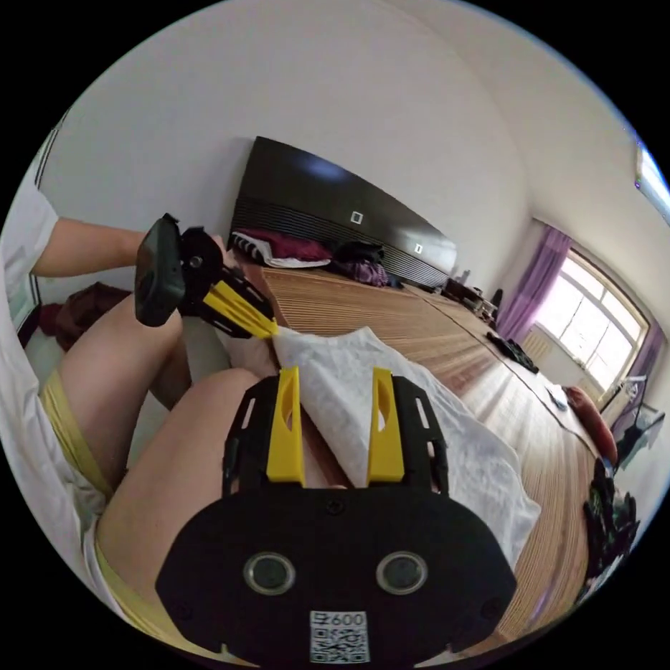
Of the spot at pixel x=268, y=261 and the spot at pixel x=328, y=226, which sits deeper in the scene?
Answer:
spot at pixel x=328, y=226
What's the camera's distance to the spot at pixel x=417, y=194 (m)? Digits only.
Answer:
1.56
Please report the distance between the lens and the spot at pixel x=367, y=213. [m] Digits only.
Answer:
1.42
